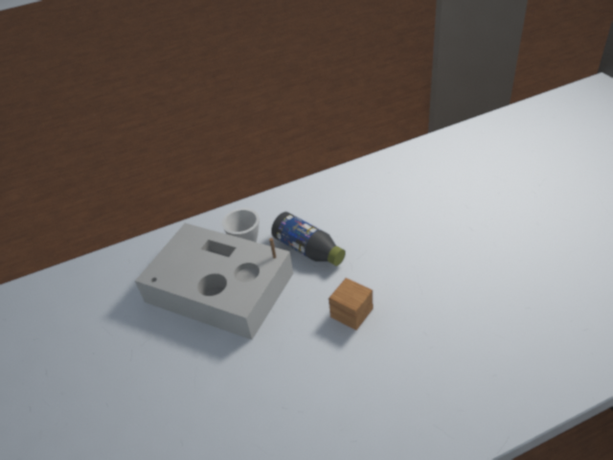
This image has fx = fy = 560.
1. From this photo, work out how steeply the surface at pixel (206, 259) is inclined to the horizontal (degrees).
0 deg
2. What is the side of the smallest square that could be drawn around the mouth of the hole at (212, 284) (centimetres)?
4.5cm
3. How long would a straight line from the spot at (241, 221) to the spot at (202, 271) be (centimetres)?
14.6cm
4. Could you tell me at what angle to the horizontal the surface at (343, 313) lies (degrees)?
90 deg
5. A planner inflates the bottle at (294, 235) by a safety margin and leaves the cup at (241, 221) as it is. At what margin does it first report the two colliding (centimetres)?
2.1cm
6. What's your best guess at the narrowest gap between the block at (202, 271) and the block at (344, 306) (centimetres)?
9.1cm
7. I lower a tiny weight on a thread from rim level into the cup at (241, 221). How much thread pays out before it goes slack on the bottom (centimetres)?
4.6cm
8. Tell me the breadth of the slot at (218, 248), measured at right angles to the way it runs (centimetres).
2.4cm
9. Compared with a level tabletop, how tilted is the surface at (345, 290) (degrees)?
0 deg
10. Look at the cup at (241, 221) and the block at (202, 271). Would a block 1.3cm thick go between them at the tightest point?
no
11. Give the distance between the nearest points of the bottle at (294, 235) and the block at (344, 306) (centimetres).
5.1cm
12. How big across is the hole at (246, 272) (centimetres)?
4.0cm
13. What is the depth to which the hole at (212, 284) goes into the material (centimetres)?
3.3cm
